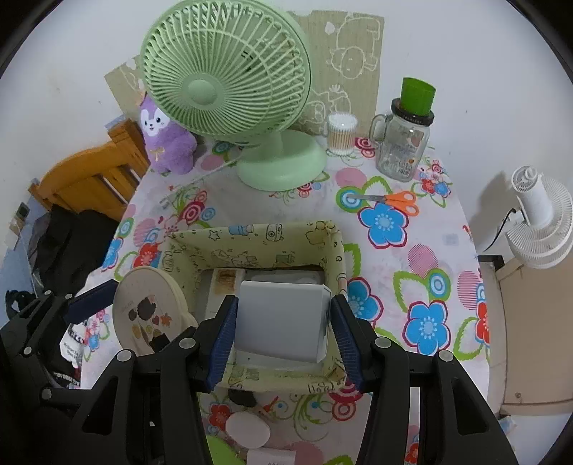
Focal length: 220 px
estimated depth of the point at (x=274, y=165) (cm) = 37.6
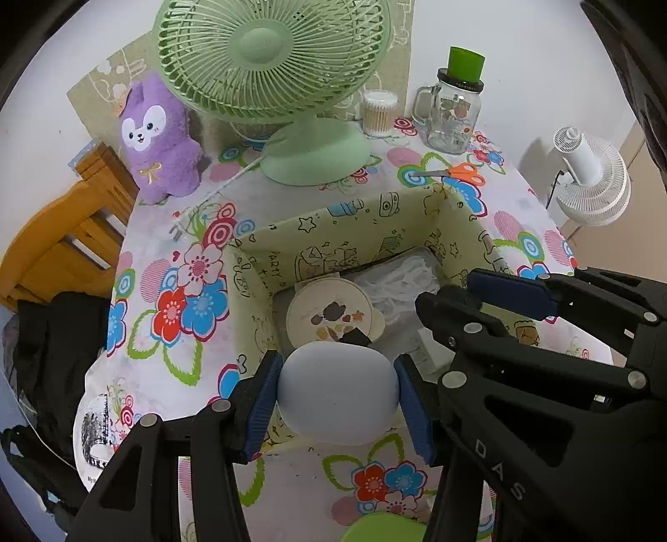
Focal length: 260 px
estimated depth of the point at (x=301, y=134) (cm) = 31.3
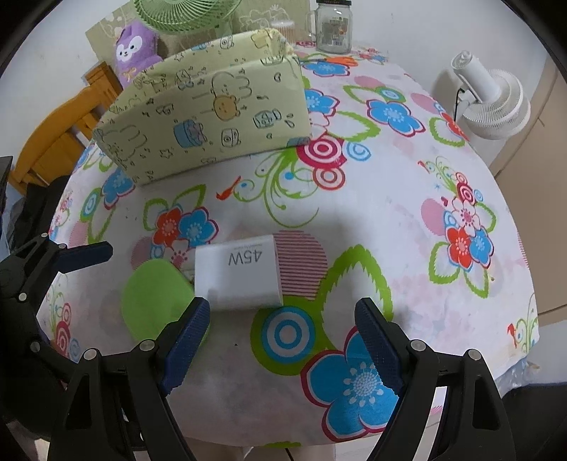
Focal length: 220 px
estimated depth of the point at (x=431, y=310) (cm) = 13.3
